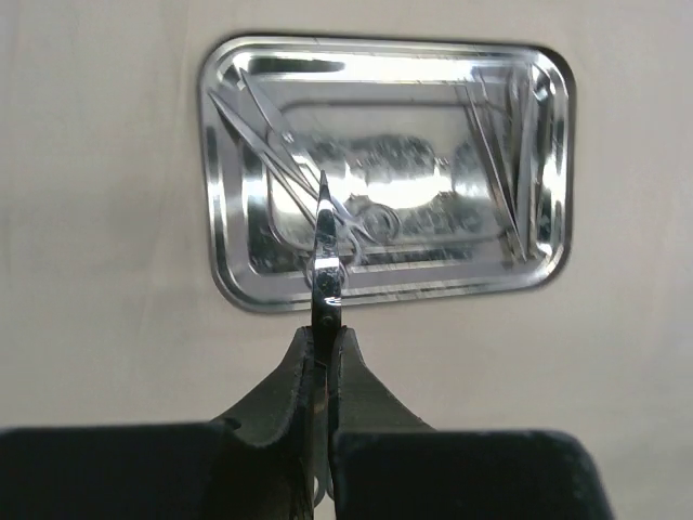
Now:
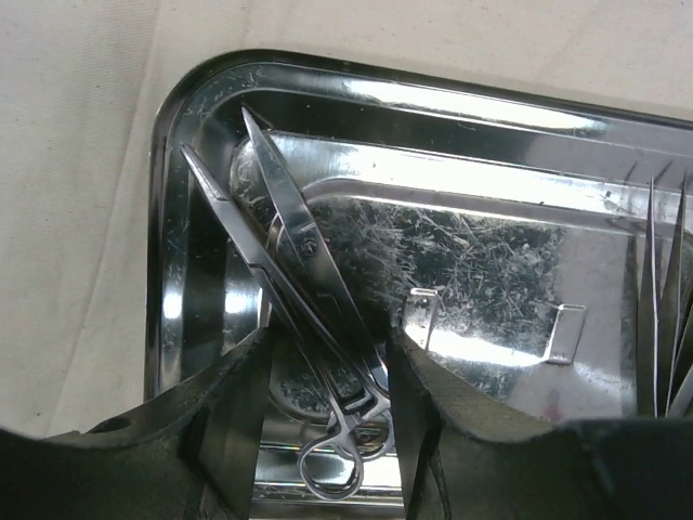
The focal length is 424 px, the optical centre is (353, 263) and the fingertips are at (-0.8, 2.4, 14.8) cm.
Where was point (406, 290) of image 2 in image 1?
[347, 158]
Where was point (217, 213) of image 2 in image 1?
[235, 126]
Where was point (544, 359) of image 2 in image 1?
[437, 192]
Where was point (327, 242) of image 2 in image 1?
[298, 134]
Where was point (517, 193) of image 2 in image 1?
[396, 94]
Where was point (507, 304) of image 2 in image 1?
[407, 160]
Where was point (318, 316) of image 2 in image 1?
[301, 179]
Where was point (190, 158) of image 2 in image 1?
[216, 99]
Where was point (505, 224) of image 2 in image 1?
[394, 112]
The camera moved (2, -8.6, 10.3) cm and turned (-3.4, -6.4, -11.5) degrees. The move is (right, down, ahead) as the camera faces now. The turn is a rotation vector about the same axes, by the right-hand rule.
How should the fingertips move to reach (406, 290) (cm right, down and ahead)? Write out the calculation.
Match in image 1: (347, 158)
Lens distortion: small
Corrected for the turn = (347, 158) rotated by (3.4, 6.4, 11.5) degrees = (419, 136)
Parallax in y = 136 - 290 = -154 px
Pixels from centre = 136 - 263 = -127 px
Depth = (focal length × move down - pixels from centre × move ahead) / parallax = (424 × (-8.6) - (-127) × 10.3) / (-154) = (-3646.4 - (-1308.1)) / (-154) = -2338.3 / (-154) = 15.2 cm
Right of the camera = (x - centre x) × depth / focal length = (406 - 353) × 15.2 / 424 = 1.9 cm
Down from the camera = (y - centre y) × depth / focal length = (290 - 263) × 15.2 / 424 = 1.0 cm
From the fingertips = (right, down, depth) - fingertips = (1.9, 1.0, 15.2) - (-0.8, 2.4, 14.8) = (2.7, -1.4, 0.4) cm
Between the fingers? maybe
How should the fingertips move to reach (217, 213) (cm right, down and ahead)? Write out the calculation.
Match in image 1: (235, 126)
Lens distortion: small
Corrected for the turn = (235, 126) rotated by (3.4, 6.4, 11.5) degrees = (314, 85)
Parallax in y = 85 - 213 = -128 px
Pixels from centre = 85 - 263 = -178 px
Depth = (focal length × move down - pixels from centre × move ahead) / parallax = (424 × (-8.6) - (-178) × 10.3) / (-128) = (-3646.4 - (-1833.4)) / (-128) = -1813 / (-128) = 14.2 cm
Right of the camera = (x - centre x) × depth / focal length = (217 - 353) × 14.2 / 424 = -4.6 cm
Down from the camera = (y - centre y) × depth / focal length = (213 - 263) × 14.2 / 424 = -1.7 cm
From the fingertips = (right, down, depth) - fingertips = (-4.6, -1.7, 14.2) - (-0.8, 2.4, 14.8) = (-3.8, -4.1, -0.6) cm
Between the fingers? no
